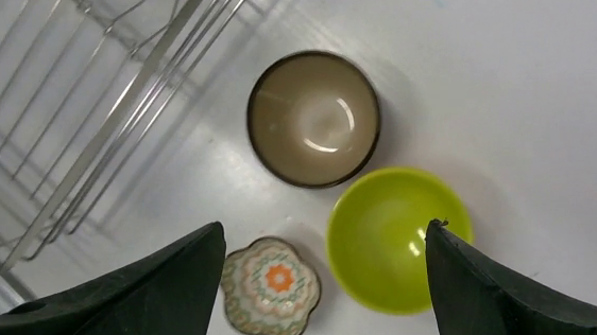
Sliding the green bowl at [379, 217] over to the patterned bowl at [271, 286] would move it in the image in this vertical direction: down.
The vertical direction in the picture that takes the rack at [108, 18] to the patterned bowl at [271, 286] is down.
To reach the rack at [108, 18], the patterned bowl at [271, 286] would have to move horizontally in the image, toward the left.
The correct sideways move for the gripper to line up with the brown bowl at [313, 115] is to the left.
Direction to move the gripper sideways, toward the green bowl at [379, 217]: right.
